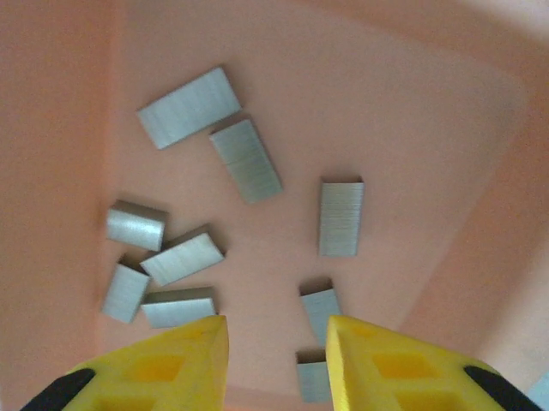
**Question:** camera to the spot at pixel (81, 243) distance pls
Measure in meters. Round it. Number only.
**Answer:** 0.10

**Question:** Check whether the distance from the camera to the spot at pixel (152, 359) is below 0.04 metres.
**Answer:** No.

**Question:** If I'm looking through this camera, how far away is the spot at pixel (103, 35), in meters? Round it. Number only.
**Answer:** 0.08

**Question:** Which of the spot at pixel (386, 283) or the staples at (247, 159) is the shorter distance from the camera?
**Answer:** staples at (247, 159)

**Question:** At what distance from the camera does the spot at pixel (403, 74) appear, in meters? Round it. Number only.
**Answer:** 0.09

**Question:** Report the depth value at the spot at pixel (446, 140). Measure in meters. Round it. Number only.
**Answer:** 0.10

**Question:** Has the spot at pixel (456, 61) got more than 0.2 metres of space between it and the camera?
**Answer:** No.

